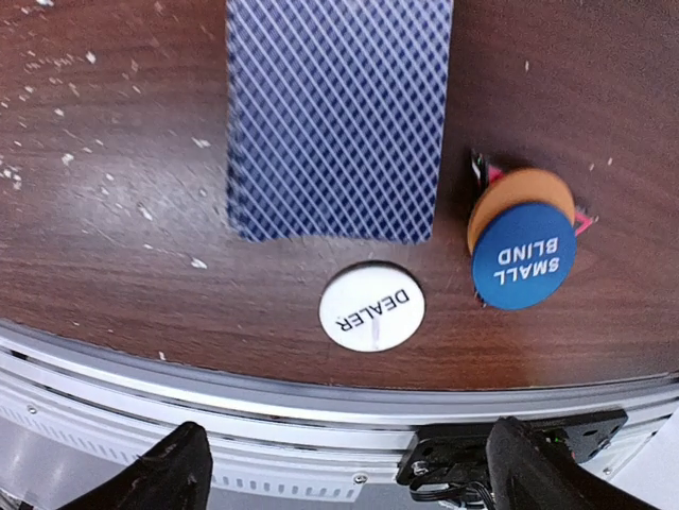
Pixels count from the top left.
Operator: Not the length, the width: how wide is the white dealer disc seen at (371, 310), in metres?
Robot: Close to 0.048 m.
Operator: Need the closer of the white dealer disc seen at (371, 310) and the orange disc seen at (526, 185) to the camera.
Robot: The orange disc is nearer the lens.
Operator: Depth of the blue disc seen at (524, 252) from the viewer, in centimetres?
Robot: Roughly 13.1 cm.
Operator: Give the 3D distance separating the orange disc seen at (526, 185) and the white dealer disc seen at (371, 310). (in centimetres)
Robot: I get 8.5 cm.
